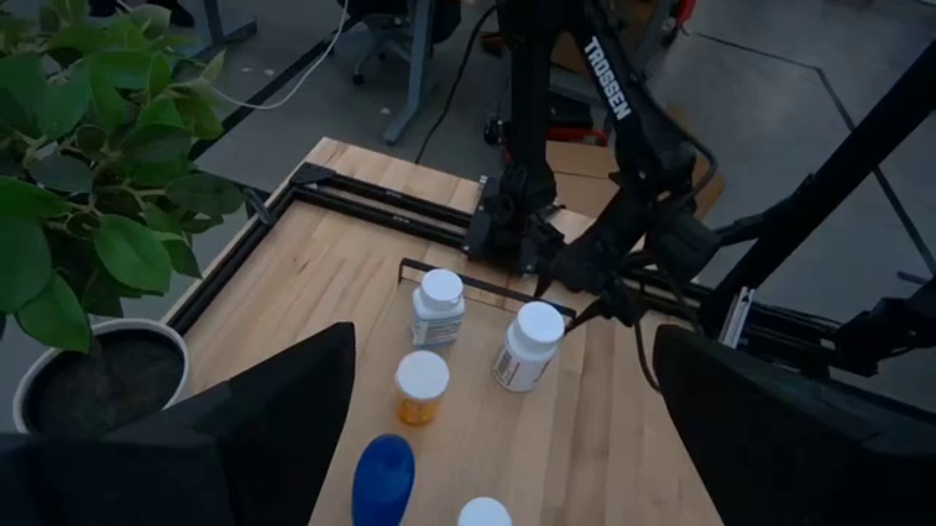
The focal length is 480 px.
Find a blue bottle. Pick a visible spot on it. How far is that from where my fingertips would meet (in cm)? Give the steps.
Where the fingertips would meet: at (515, 350), depth ≈ 11.0 cm
Blue bottle: at (385, 474), depth ≈ 31.9 cm
Ahead = object depth − fingertip depth = 31.9 − 11.0 = 20.9 cm
Right of the fingertips ≈ -6.8 cm
Down from the fingertips ≈ 12.1 cm
Distance = √(ahead² + right² + down²) = √(20.9² + (-6.8)² + 12.1²) = 25.1 cm
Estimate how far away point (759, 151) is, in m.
2.90
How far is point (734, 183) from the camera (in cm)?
260.5
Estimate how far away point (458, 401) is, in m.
0.46
